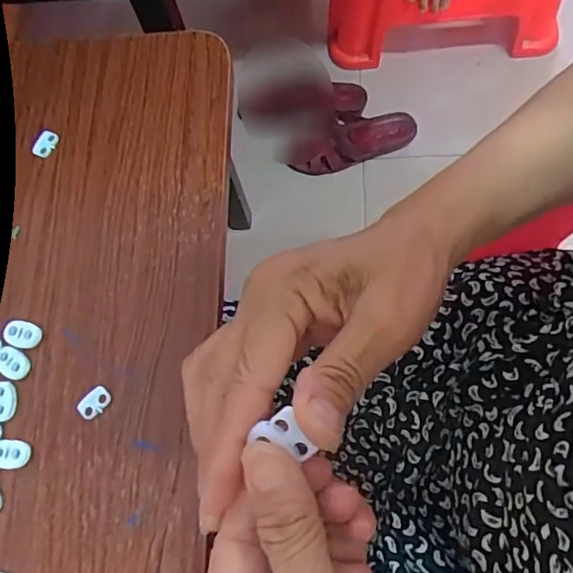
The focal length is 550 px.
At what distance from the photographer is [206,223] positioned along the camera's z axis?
1.135 feet

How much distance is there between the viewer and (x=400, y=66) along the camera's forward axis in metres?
1.016

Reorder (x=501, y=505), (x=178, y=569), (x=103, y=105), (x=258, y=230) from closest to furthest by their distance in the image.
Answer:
(x=178, y=569) < (x=501, y=505) < (x=103, y=105) < (x=258, y=230)

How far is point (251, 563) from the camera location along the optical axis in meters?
0.192

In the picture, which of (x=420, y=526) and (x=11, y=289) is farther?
(x=420, y=526)

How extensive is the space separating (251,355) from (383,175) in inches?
31.10

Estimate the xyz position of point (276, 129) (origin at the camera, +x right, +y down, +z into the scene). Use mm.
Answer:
(-16, -259, 903)

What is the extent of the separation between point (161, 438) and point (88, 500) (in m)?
0.051

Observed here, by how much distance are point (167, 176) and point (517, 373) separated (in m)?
0.260

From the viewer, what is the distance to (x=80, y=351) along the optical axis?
0.327m

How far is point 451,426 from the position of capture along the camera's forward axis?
0.397 metres

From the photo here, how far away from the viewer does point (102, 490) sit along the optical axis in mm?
304

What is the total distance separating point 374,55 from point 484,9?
18.9 centimetres

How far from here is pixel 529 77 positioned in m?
0.992

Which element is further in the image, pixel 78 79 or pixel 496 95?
pixel 496 95

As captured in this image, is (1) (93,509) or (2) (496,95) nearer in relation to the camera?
(1) (93,509)

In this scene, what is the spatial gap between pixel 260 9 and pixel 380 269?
1146 millimetres

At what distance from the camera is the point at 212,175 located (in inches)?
14.00

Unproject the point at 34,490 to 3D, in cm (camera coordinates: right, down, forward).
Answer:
(-14.1, 11.4, 30.6)

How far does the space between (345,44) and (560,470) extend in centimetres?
87.8

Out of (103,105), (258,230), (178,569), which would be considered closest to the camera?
(178,569)

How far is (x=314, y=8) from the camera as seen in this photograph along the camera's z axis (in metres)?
1.174

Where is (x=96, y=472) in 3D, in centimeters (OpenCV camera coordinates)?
(-10.7, 10.4, 30.7)
